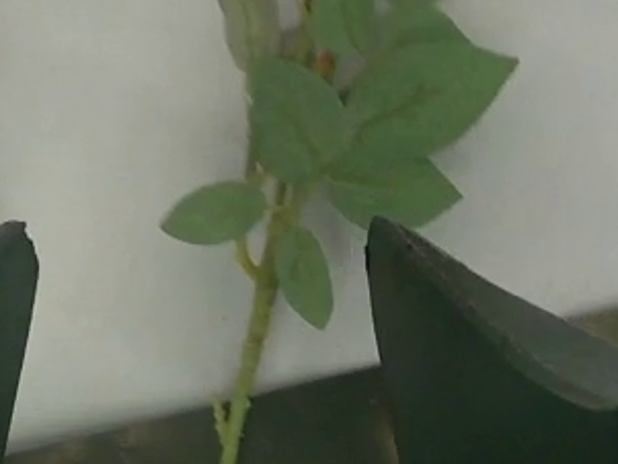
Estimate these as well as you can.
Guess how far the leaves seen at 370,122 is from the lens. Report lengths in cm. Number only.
25.6
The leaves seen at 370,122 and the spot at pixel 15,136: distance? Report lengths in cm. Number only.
13.2
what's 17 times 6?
17 times 6 is 102.
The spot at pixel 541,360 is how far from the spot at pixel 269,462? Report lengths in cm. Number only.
19.6
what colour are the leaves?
green
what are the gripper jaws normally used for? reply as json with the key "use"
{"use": "grabbing and holding things"}
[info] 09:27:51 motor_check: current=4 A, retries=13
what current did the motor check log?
4 A
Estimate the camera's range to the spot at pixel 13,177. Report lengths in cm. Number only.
28.5
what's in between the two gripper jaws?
a leafy plant stem is between the two jaws.
